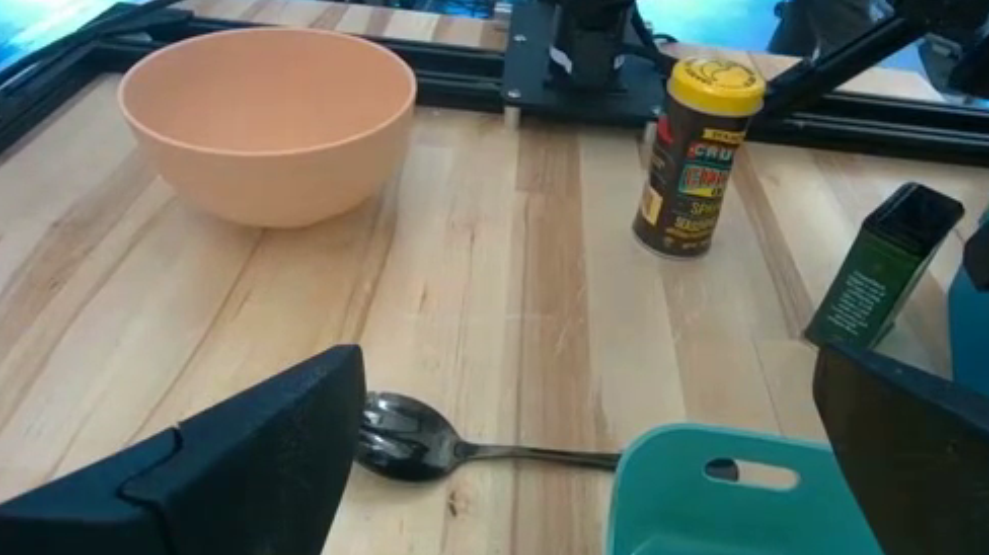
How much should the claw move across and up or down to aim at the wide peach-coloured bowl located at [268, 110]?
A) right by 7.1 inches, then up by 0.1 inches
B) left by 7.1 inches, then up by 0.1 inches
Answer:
B
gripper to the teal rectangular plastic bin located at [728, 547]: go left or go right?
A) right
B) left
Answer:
A
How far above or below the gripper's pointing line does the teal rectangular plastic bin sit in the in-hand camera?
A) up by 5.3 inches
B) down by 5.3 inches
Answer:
B
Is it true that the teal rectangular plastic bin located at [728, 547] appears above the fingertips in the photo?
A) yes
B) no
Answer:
B
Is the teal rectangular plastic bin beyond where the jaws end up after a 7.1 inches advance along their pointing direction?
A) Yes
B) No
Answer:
B
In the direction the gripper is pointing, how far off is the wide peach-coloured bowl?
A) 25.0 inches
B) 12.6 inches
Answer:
B
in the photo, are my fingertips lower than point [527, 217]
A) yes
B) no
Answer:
A
